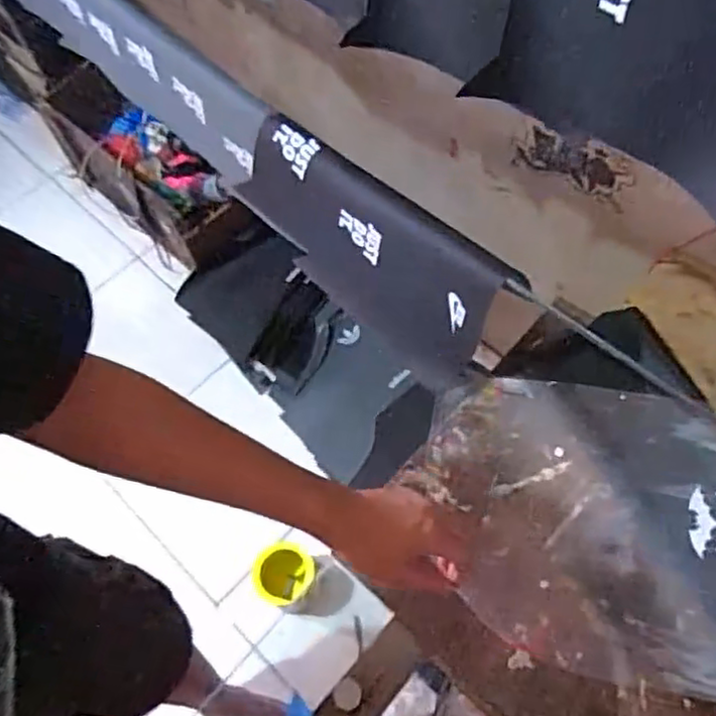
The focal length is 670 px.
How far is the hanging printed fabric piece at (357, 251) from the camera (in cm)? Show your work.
Edge pixels: (240, 184), (478, 345)
Real size ≈ 34.9 cm
Size in pixels = sqrt((478 - 240)^2 + (345 - 184)^2) = 287 px
Distance = focal length * real size / size in pixels = 670 * 34.9 / 287 = 81.5 cm
